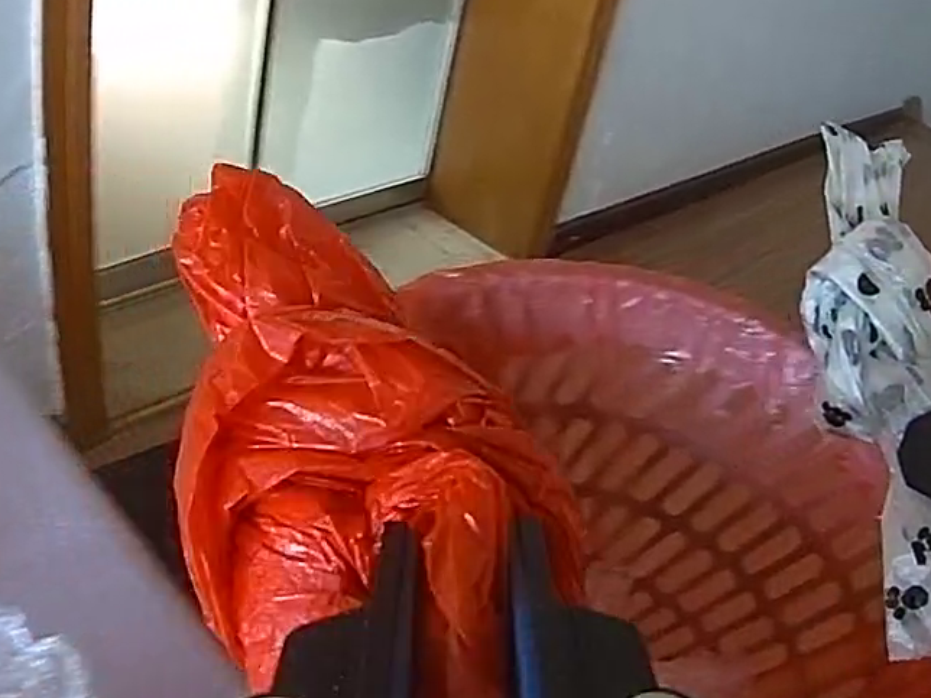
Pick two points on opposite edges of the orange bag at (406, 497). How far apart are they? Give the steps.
Physical size ≈ 5.9 cm
Opposite edges: (229, 651), (511, 407)
Size in the image = √((511 - 229)² + (651 - 407)²) = 373 px
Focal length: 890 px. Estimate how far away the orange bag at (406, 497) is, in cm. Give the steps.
Distance from the camera = focal length · physical size / size in the image = 890 · 5.9 / 373 = 14.1 cm
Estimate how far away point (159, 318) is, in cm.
145.3
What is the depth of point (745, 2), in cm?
190.3
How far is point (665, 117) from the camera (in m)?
1.916
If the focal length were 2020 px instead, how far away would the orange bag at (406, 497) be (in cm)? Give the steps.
Distance from the camera = focal length · physical size / size in the image = 2020 · 5.9 / 373 = 32.0 cm
